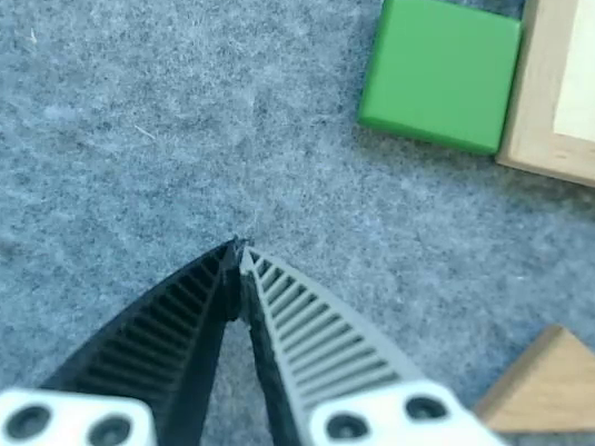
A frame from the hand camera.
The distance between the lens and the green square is 125 millimeters.
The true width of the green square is 36 millimeters.
